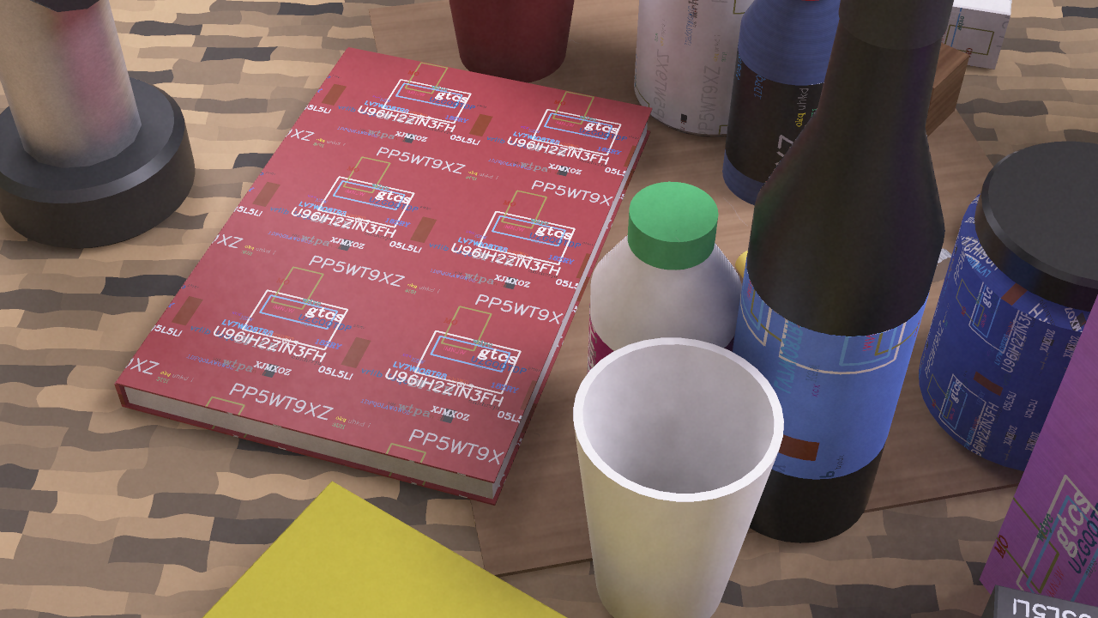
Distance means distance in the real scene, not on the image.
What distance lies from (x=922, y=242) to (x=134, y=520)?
1.012 ft

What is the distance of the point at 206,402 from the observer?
21.72 inches

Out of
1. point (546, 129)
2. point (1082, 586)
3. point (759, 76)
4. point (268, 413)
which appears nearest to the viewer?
point (1082, 586)

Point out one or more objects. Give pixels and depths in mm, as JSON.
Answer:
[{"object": "bottle", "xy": [845, 266], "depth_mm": 424}]

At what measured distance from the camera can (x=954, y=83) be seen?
2.235 ft

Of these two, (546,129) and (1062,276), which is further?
(546,129)

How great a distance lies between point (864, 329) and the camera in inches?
17.35

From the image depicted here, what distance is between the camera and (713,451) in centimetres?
49.1

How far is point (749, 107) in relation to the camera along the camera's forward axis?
2.035 ft

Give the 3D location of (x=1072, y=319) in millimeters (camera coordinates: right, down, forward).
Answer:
(181, 4, 485)

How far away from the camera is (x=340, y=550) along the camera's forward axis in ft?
1.58

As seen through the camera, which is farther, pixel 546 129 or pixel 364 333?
pixel 546 129

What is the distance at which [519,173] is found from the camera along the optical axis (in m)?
0.65

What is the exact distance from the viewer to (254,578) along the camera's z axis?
0.47 m

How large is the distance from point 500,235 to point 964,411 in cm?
20.9

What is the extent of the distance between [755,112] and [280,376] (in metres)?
0.23

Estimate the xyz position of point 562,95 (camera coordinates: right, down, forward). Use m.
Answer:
(0.006, -0.104, 0.686)

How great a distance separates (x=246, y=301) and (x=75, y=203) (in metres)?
0.09
